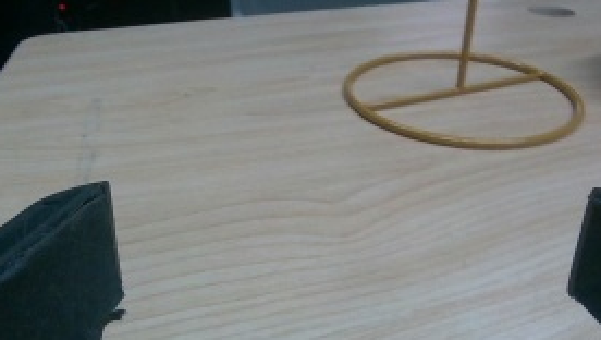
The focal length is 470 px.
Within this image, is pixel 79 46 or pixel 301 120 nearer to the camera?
pixel 301 120

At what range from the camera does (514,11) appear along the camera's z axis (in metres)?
0.528

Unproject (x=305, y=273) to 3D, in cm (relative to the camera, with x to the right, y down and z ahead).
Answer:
(0.2, 4.2, 18.9)

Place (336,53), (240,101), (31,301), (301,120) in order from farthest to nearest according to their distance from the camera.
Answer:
(336,53), (240,101), (301,120), (31,301)

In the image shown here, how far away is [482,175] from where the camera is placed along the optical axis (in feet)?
0.812

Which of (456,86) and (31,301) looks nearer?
(31,301)

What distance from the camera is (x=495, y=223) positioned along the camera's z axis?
213 millimetres

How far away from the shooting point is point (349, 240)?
0.674 ft

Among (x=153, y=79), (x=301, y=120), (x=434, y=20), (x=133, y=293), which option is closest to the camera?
(x=133, y=293)

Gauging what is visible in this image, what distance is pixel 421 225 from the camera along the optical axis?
0.213 metres

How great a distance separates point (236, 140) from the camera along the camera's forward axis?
0.935ft

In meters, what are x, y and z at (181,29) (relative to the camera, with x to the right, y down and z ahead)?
(-0.121, -0.144, 0.489)

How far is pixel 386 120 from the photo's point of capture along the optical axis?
0.961ft

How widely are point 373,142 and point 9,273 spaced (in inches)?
9.29

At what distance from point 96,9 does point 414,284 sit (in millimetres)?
1899

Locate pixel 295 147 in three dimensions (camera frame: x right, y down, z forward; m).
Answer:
(-0.003, -0.013, 0.277)

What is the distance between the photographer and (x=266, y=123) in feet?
1.001

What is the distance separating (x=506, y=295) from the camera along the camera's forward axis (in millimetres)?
177

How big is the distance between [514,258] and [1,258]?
0.609 ft

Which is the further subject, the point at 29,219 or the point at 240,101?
the point at 240,101

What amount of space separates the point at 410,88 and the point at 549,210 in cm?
15.5

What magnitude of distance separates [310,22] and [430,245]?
35.7cm

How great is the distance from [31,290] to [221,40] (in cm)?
42.1
